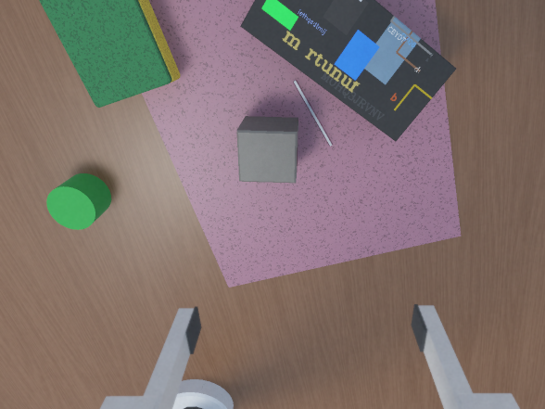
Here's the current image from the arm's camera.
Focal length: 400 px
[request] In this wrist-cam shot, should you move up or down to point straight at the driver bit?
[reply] Up
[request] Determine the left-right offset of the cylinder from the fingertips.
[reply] 199 millimetres left
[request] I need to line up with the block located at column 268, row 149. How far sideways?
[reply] 27 millimetres left
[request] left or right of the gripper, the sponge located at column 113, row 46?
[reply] Left
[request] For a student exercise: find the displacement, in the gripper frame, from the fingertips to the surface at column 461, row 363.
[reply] 193 millimetres right, 265 millimetres down, 217 millimetres forward
